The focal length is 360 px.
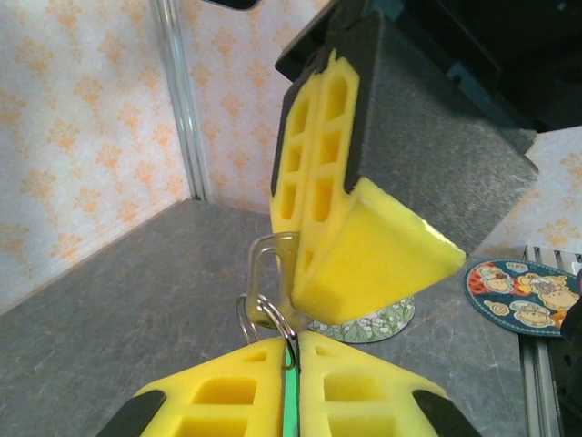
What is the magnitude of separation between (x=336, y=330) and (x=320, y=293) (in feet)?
1.40

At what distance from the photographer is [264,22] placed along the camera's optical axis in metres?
0.66

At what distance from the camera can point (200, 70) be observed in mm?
773

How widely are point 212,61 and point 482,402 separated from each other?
2.444 ft

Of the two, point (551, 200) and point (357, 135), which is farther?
point (551, 200)

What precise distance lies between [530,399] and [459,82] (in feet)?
1.45

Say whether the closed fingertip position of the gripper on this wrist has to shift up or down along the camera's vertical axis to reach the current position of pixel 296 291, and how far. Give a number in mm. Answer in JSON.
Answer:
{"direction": "up", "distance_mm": 17}

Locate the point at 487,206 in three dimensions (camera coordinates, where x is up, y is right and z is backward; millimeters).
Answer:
(3, 48, -85)

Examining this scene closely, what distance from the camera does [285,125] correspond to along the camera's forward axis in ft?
0.37

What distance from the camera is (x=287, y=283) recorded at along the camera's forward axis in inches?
3.60

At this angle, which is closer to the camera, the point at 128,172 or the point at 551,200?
the point at 551,200

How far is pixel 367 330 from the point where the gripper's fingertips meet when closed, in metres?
0.42

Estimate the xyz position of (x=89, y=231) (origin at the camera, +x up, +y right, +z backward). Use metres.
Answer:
(-0.024, -0.382, -0.689)

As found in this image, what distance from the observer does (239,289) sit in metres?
0.57

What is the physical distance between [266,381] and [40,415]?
476 millimetres

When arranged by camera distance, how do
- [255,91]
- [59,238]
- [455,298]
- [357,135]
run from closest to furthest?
[357,135] → [455,298] → [59,238] → [255,91]

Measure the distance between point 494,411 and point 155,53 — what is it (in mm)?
830

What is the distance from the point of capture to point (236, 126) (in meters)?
0.80

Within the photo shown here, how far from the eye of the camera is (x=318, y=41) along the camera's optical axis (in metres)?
0.11

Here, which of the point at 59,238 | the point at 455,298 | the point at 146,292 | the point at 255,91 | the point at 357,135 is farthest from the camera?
the point at 255,91

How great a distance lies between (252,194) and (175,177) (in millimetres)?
193

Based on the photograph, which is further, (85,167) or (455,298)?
(85,167)

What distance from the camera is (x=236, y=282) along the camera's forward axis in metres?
0.59

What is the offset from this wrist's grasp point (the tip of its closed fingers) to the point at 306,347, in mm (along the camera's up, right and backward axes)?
(6, 3, 13)

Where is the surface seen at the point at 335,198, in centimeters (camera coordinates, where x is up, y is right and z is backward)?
(0.4, 1.1, -7.8)

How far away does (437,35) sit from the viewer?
0.290 feet

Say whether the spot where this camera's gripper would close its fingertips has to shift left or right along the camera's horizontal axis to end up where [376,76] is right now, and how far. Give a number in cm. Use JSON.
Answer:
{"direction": "right", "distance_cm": 1.7}
